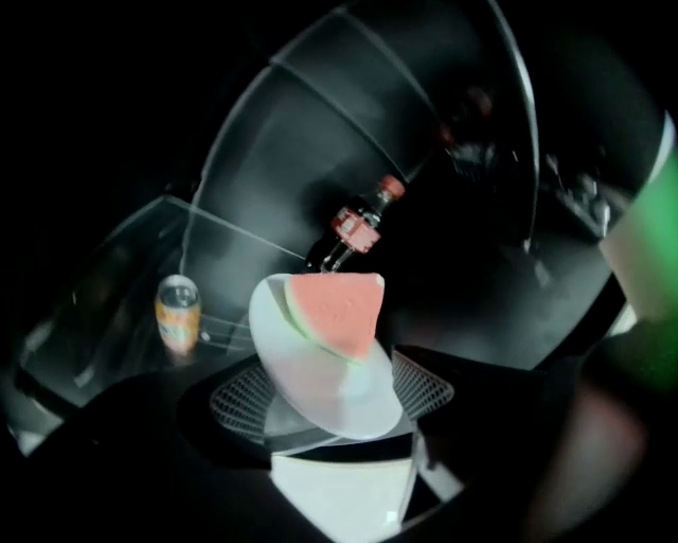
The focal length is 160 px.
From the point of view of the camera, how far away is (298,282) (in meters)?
0.118

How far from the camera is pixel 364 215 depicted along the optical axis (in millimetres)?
177

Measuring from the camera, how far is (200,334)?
0.789 feet

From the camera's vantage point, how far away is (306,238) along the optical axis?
260mm

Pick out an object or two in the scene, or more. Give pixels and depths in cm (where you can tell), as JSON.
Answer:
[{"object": "can", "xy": [178, 314]}, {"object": "bottle", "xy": [358, 225], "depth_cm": 17.7}, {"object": "plate", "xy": [327, 387]}]

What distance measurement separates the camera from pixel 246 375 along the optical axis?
0.197ft

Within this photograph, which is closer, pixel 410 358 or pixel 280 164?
pixel 410 358

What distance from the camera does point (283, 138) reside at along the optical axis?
175 mm

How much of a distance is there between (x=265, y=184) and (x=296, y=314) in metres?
0.192

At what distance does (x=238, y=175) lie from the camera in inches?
7.12

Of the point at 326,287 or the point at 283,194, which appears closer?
the point at 326,287

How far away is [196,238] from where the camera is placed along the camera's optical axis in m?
0.192

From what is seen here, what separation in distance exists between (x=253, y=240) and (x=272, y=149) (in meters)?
0.136

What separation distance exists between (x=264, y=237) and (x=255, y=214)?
37 millimetres

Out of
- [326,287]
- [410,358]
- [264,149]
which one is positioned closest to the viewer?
[410,358]

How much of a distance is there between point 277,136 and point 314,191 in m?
0.095

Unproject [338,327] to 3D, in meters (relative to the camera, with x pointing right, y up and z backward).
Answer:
(-0.001, -0.043, -0.119)

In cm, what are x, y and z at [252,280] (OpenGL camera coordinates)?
(-14.9, -1.6, -25.6)
